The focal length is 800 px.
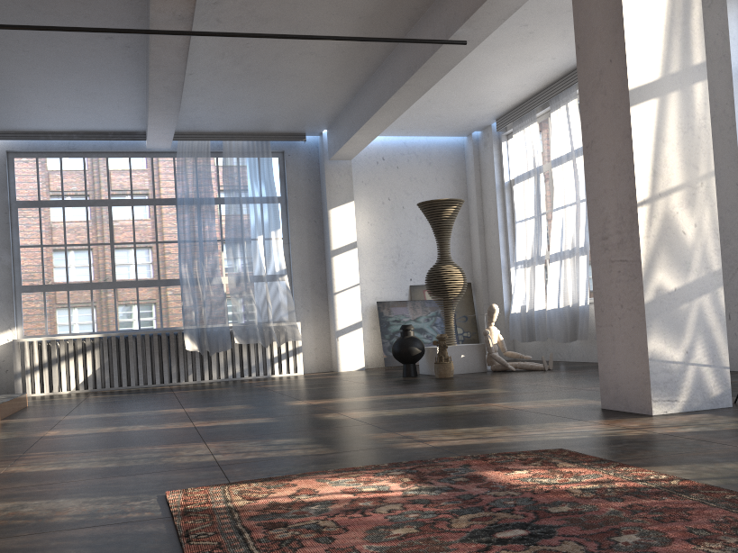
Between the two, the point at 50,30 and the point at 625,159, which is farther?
the point at 50,30

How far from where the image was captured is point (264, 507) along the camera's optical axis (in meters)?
2.83

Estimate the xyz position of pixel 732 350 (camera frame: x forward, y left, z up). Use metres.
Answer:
(7.84, -3.59, -0.74)

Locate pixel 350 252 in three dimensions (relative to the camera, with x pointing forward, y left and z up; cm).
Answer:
(1327, 31, 39)

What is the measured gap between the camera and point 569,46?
32.6ft

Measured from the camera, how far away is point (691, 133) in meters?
5.08

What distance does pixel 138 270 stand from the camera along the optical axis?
12.7 m

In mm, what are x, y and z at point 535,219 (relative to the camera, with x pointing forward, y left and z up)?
(12177, -2537, 868)

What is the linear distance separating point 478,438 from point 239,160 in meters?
9.56

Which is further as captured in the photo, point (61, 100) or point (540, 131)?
point (540, 131)

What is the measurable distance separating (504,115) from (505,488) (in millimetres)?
10735

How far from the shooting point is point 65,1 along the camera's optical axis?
25.5 feet

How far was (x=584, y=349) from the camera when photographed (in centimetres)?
1116

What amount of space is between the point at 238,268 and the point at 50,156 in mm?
3346

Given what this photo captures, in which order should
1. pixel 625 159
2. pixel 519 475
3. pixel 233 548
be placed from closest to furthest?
pixel 233 548 < pixel 519 475 < pixel 625 159

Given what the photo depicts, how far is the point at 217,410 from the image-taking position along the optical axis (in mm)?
7268

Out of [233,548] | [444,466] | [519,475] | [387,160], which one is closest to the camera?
[233,548]

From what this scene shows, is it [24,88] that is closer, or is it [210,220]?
[24,88]

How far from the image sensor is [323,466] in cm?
375

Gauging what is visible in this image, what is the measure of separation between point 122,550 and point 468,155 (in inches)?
490

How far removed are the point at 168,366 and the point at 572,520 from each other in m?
10.7

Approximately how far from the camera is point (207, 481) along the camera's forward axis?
3.57 meters

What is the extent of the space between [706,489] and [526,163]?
10147 mm
